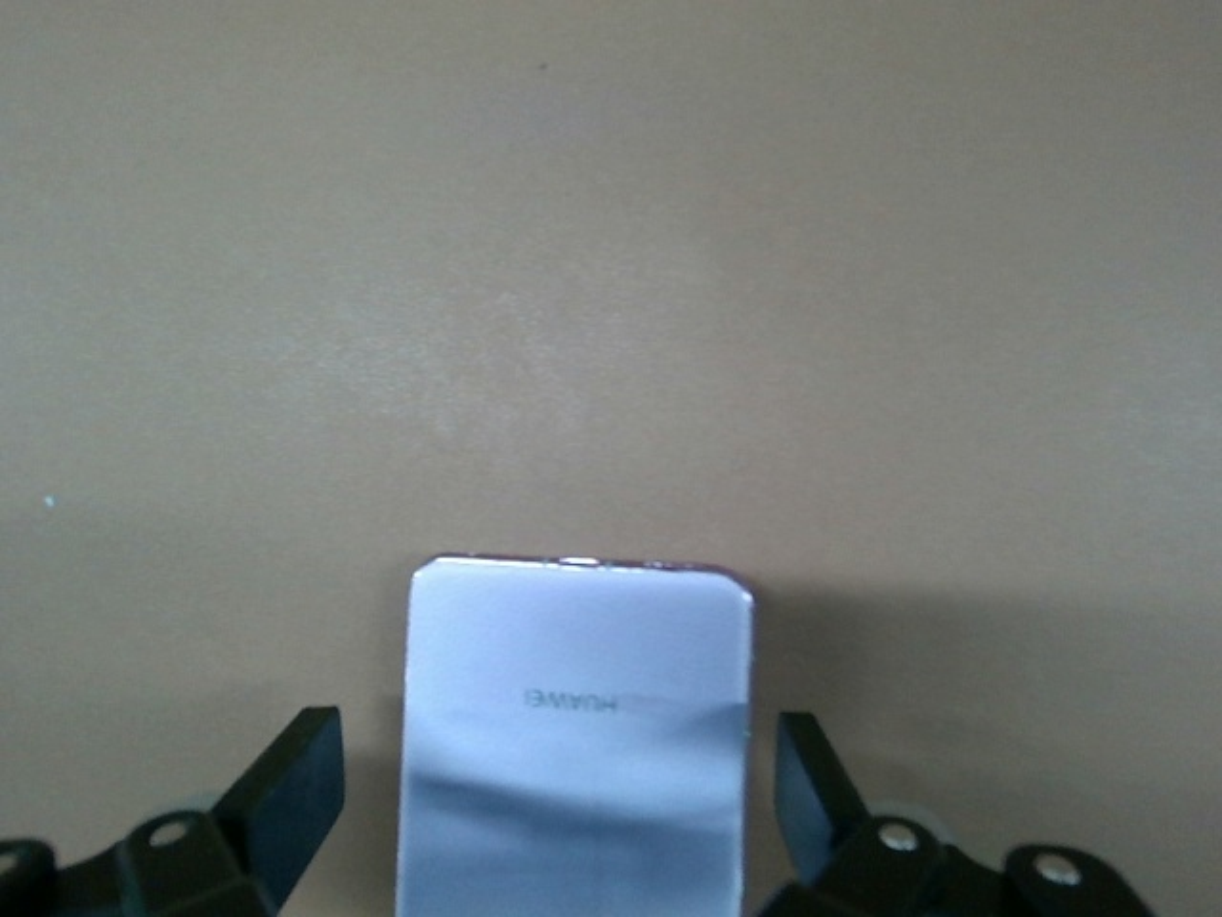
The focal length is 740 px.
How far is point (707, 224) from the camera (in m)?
0.176
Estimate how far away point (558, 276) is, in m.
0.177
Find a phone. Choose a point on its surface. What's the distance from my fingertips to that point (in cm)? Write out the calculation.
Where the fingertips would meet: pixel (567, 730), depth ≈ 16.4 cm
Phone: pixel (579, 686), depth ≈ 15.5 cm
Forward = object depth − fingertip depth = 15.5 − 16.4 = -0.9 cm
Right of the fingertips ≈ 0.3 cm
Down from the fingertips ≈ -1.3 cm
Straight-line distance = √(forward² + right² + down²) = √((-0.9)² + 0.3² + (-1.3)²) = 1.6 cm
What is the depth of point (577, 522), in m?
0.174
